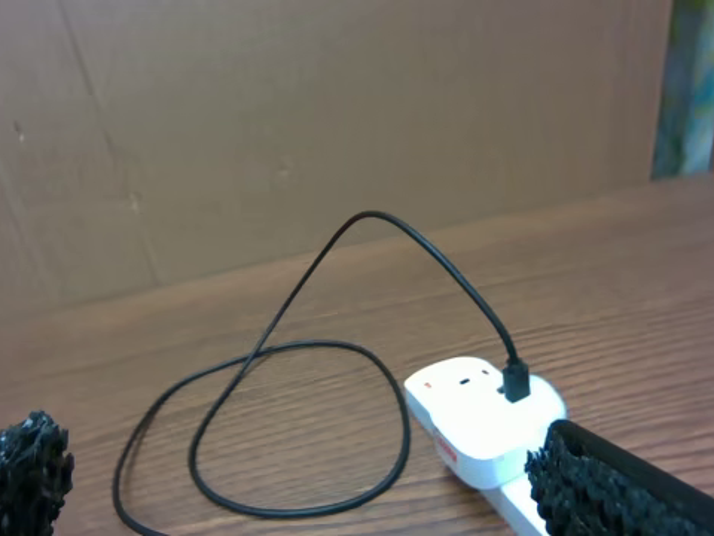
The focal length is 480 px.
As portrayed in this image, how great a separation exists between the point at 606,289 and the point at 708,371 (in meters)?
0.120

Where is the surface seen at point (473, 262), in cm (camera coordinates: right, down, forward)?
(12.6, -0.6, 54.2)

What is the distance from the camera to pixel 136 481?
0.329 metres

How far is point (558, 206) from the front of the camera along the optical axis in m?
0.645

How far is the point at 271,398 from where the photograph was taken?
15.34 inches

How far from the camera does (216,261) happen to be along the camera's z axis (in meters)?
0.624

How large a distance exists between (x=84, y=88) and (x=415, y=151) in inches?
15.67

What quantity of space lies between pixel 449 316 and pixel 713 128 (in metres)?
0.478

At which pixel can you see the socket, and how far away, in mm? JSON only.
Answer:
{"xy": [479, 426], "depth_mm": 264}

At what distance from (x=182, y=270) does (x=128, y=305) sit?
0.081 meters

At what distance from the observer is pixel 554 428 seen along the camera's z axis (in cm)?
9.6

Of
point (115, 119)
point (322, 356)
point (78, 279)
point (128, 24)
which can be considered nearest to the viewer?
point (322, 356)

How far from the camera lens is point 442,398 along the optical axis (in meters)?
0.326

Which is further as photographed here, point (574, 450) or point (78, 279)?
point (78, 279)

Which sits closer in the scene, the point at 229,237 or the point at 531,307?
the point at 531,307

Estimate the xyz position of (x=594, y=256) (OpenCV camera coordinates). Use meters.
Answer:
(0.240, -0.011, 0.517)

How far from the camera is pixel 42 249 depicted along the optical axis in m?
0.581

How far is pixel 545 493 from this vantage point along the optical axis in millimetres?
98
